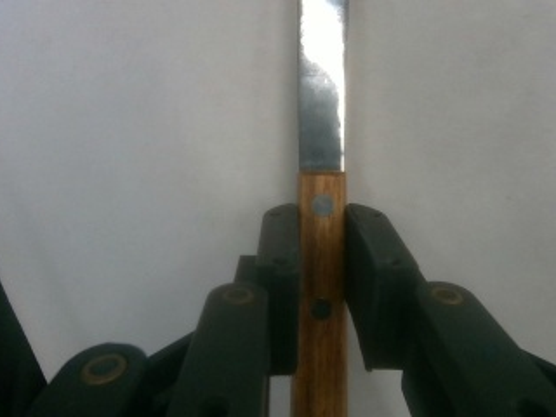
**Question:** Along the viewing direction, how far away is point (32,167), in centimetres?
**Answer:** 11.9

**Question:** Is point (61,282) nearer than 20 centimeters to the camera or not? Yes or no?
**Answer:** Yes

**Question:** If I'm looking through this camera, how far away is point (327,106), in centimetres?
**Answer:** 9.0

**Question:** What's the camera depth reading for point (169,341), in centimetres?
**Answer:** 11.7

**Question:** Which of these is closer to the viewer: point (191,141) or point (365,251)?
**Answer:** point (365,251)

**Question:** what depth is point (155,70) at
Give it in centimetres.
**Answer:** 12.0

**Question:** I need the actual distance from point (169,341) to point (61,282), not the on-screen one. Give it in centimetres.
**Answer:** 3.8

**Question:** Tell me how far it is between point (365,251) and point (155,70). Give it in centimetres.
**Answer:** 8.9

